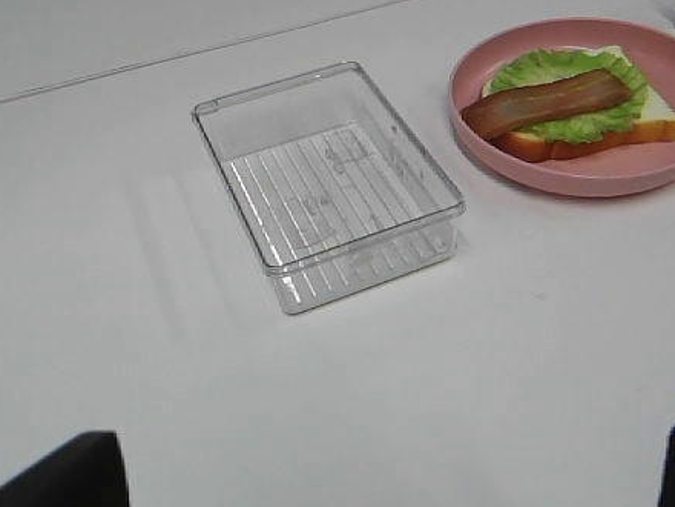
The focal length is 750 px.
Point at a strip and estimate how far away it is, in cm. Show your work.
Position in the image: (507, 111)
Opposite edges: (466, 123), (622, 81)
Size in the image = √((622 − 466)² + (123 − 81)²) = 162 px
Physical size ≈ 12.1 cm
Depth = focal length × physical size ÷ size in the image = 750 × 12.1 ÷ 162 = 56.0 cm
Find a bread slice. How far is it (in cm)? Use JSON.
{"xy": [660, 123], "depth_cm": 56.2}
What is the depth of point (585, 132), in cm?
55.2
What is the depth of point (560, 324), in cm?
46.5
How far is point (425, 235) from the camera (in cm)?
48.3
